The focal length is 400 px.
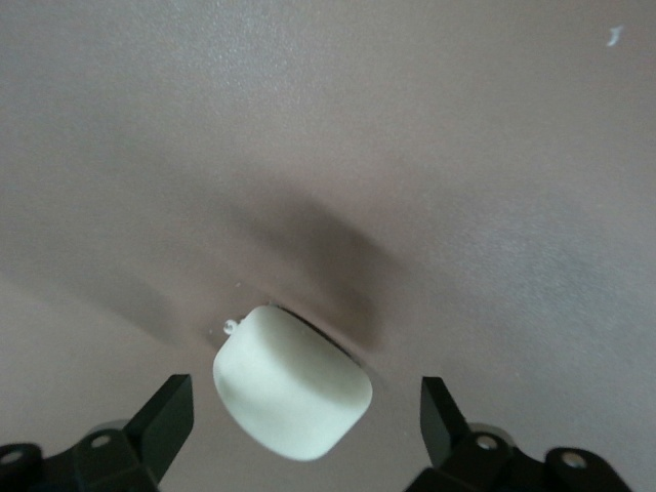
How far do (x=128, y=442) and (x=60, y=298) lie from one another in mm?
103

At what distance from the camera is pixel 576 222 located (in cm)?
16.3

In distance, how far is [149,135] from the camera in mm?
158

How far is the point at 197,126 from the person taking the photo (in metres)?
0.16

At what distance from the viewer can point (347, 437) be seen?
0.19 meters

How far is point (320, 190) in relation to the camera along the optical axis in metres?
0.16

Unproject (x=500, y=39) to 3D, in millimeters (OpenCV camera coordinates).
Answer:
(63, -78, 146)

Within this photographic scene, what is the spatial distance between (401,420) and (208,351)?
0.10 meters

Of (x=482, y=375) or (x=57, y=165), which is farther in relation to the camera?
(x=482, y=375)

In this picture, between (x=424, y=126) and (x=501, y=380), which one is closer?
(x=424, y=126)

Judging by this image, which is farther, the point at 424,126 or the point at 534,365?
the point at 534,365

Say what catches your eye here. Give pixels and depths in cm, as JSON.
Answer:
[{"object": "white earbud case", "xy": [291, 382], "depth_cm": 14.9}]

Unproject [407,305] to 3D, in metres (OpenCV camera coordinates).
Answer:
(0.033, 0.024, 0.175)

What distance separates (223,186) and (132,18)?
69mm

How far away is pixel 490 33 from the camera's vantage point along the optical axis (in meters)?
0.14

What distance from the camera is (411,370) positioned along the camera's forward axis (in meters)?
0.18

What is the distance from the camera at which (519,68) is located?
5.83 inches

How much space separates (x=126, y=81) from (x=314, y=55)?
0.241 ft
